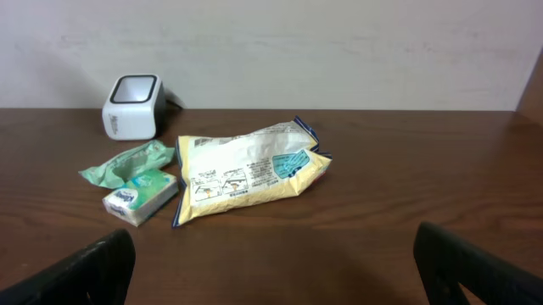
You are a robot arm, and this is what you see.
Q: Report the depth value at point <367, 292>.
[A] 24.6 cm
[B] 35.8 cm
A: A
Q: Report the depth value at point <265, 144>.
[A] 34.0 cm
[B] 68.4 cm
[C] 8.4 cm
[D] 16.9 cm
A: A
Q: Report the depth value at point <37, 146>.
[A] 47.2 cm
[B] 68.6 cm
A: A
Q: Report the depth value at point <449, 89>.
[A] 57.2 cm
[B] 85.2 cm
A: A
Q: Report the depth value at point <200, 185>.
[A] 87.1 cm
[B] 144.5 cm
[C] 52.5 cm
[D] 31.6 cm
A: D
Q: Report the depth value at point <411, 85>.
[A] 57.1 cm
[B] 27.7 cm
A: A
